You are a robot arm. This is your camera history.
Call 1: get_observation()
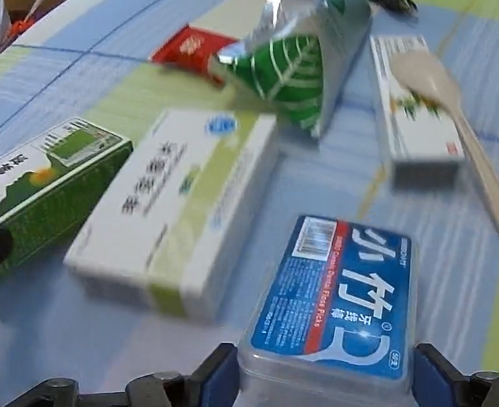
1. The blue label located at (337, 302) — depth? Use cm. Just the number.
14
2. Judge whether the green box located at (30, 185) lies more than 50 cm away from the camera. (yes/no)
No
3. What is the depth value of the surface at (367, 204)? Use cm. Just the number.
25
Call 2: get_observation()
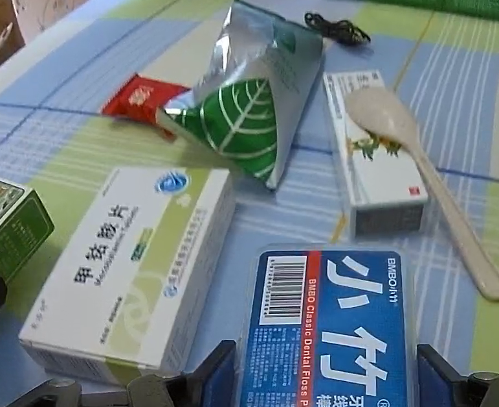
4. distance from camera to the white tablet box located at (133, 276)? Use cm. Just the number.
21
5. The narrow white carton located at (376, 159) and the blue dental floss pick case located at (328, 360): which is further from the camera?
narrow white carton
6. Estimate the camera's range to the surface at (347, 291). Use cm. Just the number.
14
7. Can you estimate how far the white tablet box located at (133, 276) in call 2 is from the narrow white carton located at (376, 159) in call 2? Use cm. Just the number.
14
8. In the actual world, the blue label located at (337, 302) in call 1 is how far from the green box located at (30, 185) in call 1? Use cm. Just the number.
17
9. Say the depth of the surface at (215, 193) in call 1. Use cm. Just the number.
23
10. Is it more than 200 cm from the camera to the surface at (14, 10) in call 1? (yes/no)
No
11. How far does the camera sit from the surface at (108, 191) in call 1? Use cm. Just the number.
24
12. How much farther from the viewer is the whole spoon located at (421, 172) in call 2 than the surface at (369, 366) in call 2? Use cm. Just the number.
13
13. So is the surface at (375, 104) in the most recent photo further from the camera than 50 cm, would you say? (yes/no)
No
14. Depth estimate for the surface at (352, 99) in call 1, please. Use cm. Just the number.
31
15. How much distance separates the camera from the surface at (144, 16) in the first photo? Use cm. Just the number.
44
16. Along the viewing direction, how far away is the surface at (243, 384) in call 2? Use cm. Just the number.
12
